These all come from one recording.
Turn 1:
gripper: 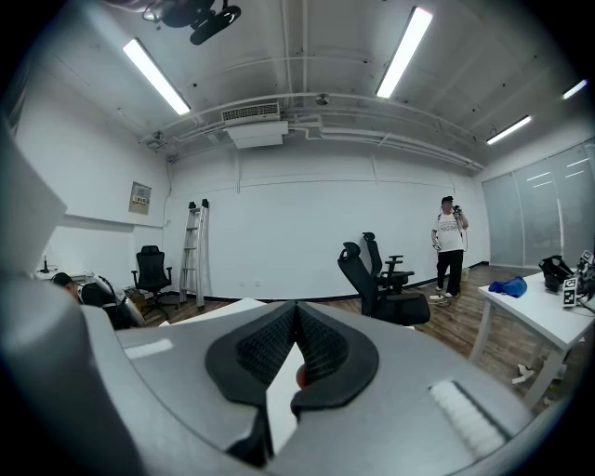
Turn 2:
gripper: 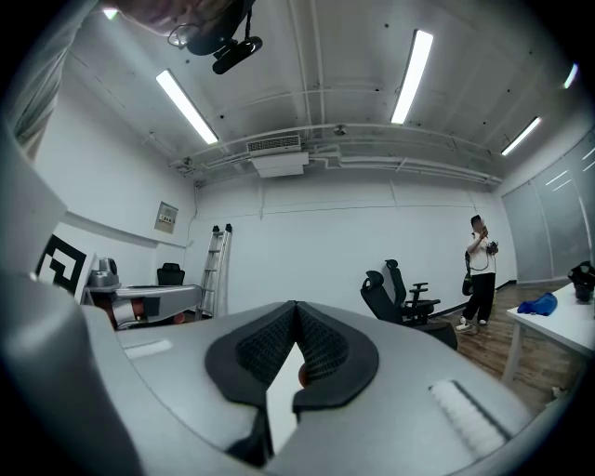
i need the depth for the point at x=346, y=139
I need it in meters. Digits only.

5.12

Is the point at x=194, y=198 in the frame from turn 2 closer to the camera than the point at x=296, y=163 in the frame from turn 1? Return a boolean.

false

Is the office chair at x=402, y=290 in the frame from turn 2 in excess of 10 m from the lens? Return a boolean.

false

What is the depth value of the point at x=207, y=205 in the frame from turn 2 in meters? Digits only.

8.49

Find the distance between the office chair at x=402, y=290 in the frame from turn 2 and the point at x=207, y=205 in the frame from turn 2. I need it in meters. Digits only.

11.29

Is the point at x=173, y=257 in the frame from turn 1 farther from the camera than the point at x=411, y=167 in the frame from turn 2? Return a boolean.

true

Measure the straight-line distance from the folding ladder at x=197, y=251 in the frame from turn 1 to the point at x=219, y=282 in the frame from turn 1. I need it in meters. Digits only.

1.96

